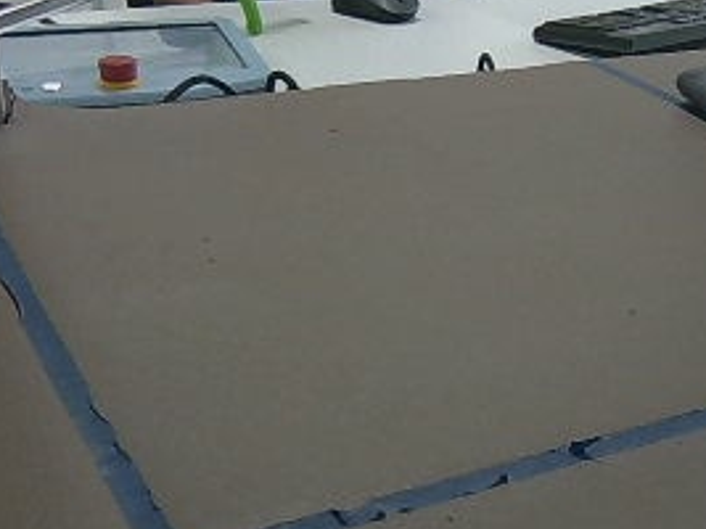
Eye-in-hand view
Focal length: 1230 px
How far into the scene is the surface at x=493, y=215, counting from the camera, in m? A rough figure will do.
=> 0.56 m.
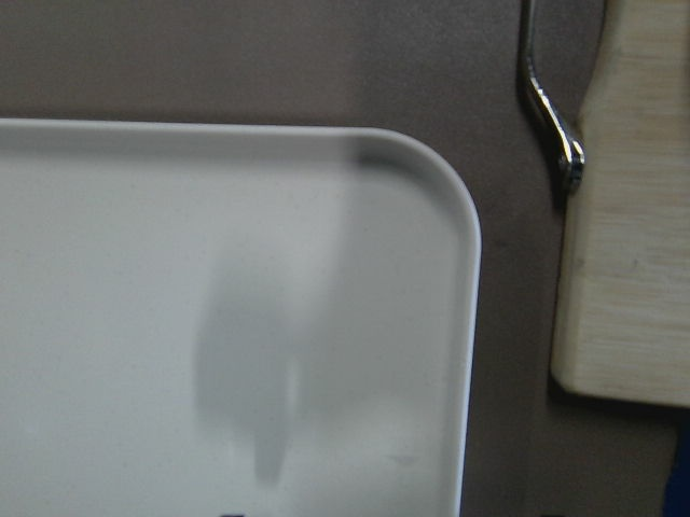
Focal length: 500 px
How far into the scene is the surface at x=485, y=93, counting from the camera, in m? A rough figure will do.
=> 0.16 m.
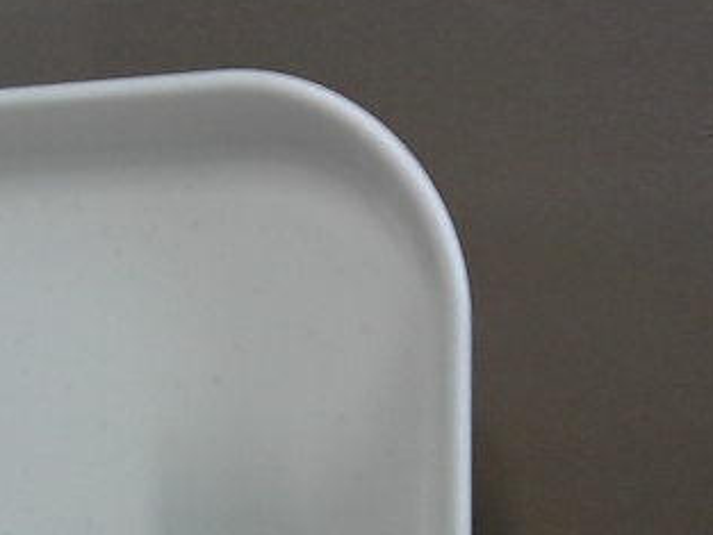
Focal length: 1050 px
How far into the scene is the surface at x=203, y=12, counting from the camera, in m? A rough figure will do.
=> 0.28 m.
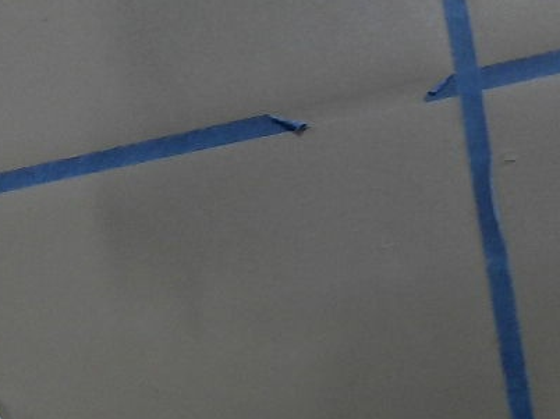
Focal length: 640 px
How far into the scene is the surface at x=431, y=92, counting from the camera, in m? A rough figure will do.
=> 0.29 m.
